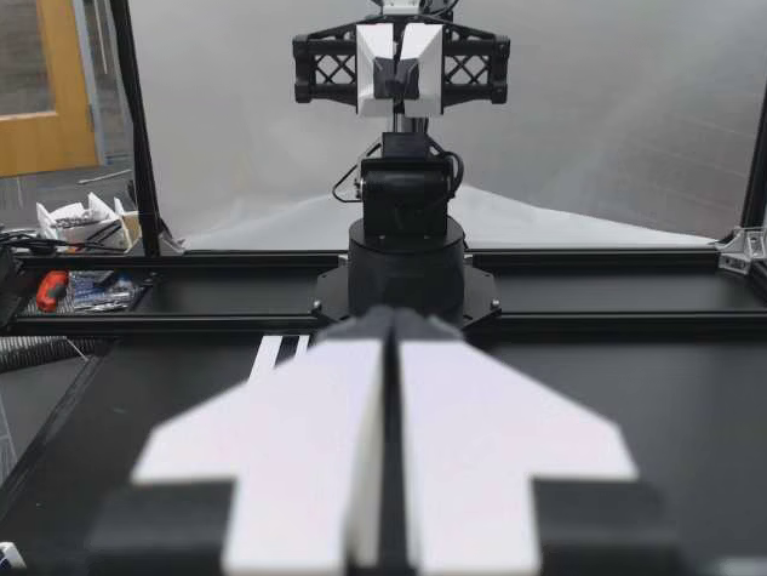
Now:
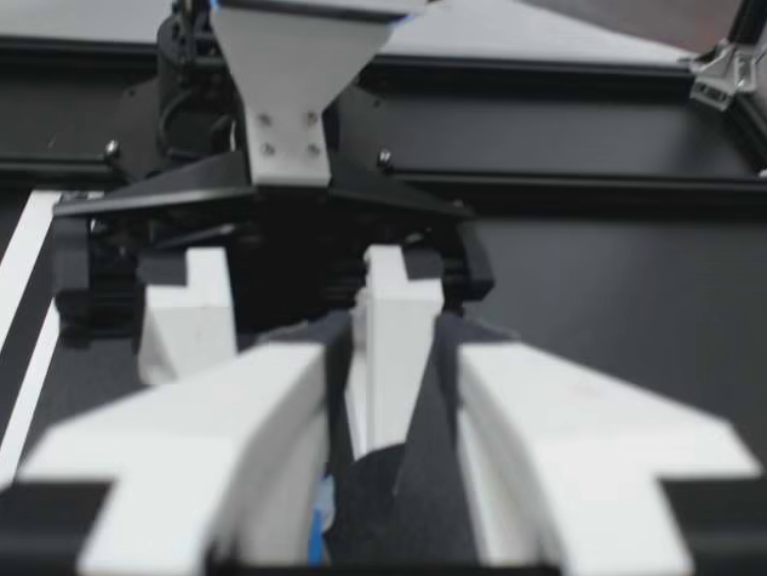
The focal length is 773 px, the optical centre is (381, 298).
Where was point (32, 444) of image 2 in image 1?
hidden
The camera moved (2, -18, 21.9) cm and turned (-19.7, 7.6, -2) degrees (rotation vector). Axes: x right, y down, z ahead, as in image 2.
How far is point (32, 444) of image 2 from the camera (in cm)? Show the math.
Match in image 1: hidden, so can't triangulate
Estimated depth ≈ 38.0 cm
